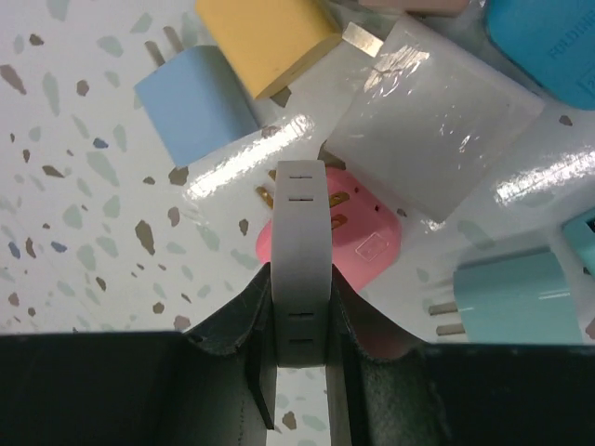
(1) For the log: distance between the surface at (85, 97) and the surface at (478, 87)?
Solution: As the crow flies, the surface at (85, 97) to the surface at (478, 87) is 0.206 m.
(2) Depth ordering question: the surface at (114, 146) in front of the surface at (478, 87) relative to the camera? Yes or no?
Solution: no
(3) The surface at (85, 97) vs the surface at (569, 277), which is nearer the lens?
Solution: Between the surface at (85, 97) and the surface at (569, 277), the one more in the foreground is the surface at (569, 277).
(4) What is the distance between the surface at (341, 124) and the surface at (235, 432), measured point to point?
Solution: The straight-line distance between the surface at (341, 124) and the surface at (235, 432) is 0.107 m.
